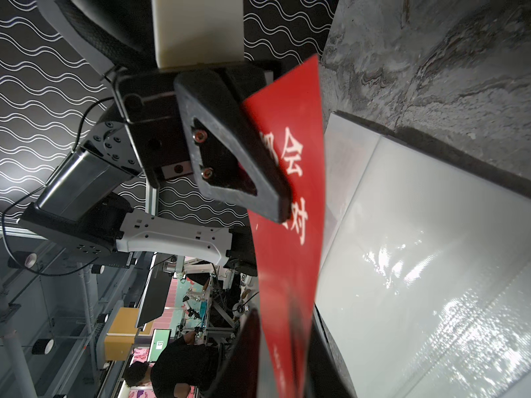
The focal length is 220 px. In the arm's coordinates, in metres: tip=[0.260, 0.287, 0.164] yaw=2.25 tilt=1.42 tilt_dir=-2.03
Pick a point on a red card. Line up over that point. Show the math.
Red card: at (283, 109)
Where the gripper would land: (512, 340)
Offset right in the image ≈ 0.062 m (measured parallel to the ground, though from here the point appears left of the landing spot)
Offset up in the image ≈ 0.045 m
Image right, in the arm's axes = (cos(yaw), sin(yaw)) = (cos(2.25), sin(2.25)) = (-0.628, 0.778)
Image up, in the arm's axes = (-sin(yaw), cos(yaw)) = (-0.778, -0.628)
Move = offset right × image right + offset up × image up = 0.062 × (-0.628, 0.778) + 0.045 × (-0.778, -0.628) = (-0.074, 0.020) m
Goal = tip + move = (0.260, 0.287) + (-0.074, 0.020) = (0.186, 0.307) m
Distance to move = √((-0.074)² + 0.020²) = 0.077 m
Already lined up (within 0.02 m)? 0.077 ≥ 0.02, so no
